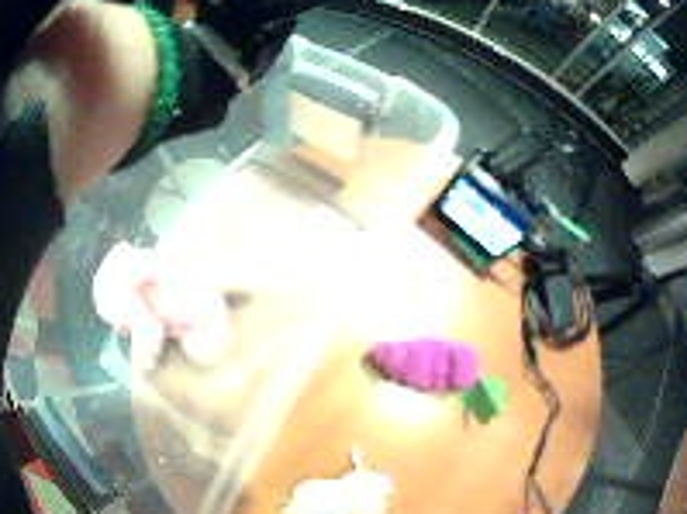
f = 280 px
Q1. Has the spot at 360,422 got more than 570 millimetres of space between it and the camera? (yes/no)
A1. no

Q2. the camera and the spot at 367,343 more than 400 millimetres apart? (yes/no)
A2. no

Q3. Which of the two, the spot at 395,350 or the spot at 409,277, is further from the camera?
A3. the spot at 409,277

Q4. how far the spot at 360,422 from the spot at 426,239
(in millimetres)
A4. approx. 267 millimetres

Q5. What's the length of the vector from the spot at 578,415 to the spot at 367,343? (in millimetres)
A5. approx. 375 millimetres

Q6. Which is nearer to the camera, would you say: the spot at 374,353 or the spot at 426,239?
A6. the spot at 374,353

